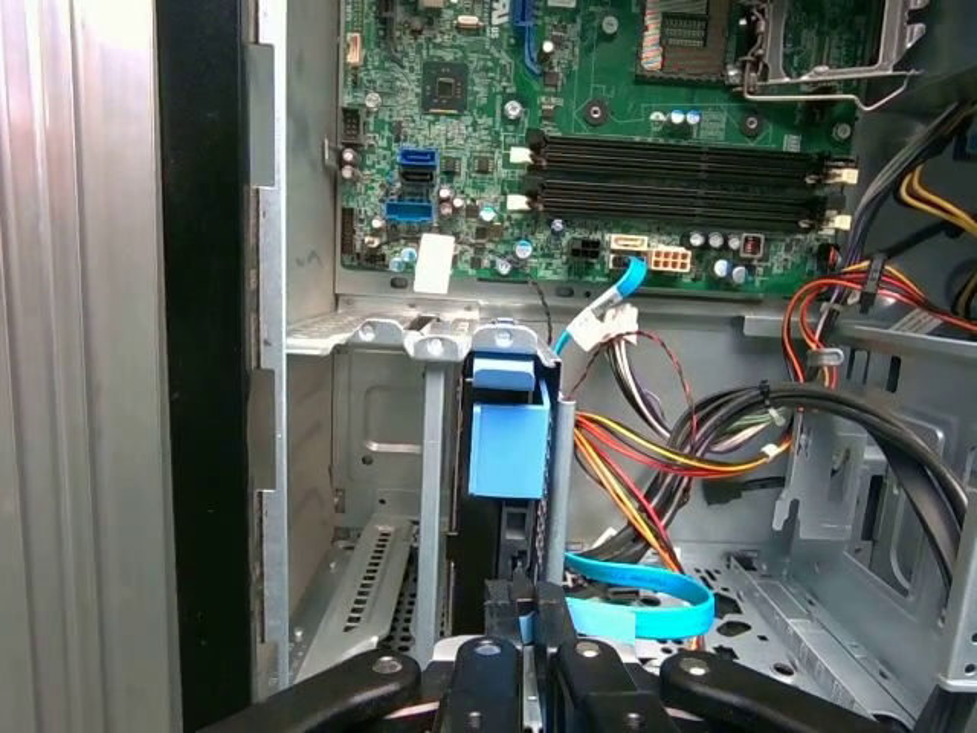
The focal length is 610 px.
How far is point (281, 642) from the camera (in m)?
0.165
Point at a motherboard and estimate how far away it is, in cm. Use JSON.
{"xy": [571, 138], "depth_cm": 28.1}
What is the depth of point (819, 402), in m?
0.255
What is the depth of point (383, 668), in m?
0.100
